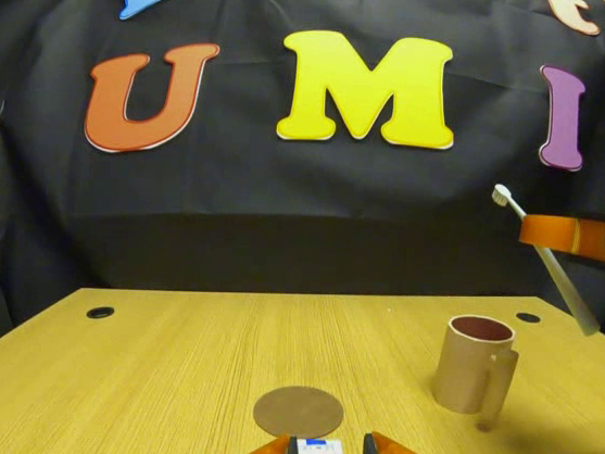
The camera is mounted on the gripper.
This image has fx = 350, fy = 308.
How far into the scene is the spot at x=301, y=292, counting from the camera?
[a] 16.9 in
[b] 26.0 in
b
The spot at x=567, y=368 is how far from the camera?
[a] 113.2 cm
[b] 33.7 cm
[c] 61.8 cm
b
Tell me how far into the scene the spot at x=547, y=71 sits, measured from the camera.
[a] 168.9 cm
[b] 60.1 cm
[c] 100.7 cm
b
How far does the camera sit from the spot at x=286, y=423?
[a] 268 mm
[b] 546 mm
a
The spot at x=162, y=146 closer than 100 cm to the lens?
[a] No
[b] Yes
b
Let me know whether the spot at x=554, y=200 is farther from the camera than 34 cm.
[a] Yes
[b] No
a
